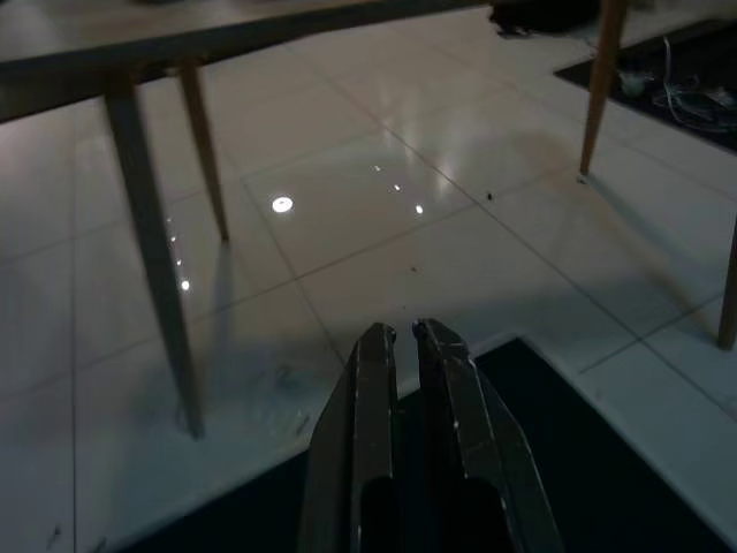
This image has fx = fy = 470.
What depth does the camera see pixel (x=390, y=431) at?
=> 7.4 cm from the camera.
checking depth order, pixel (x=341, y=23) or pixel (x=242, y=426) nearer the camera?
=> Pixel (x=341, y=23), by the look of it.
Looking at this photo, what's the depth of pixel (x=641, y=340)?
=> About 100.1 cm from the camera.
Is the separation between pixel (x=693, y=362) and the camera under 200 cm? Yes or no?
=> Yes.
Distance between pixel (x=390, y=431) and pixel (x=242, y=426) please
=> Roughly 95.9 cm in a straight line.
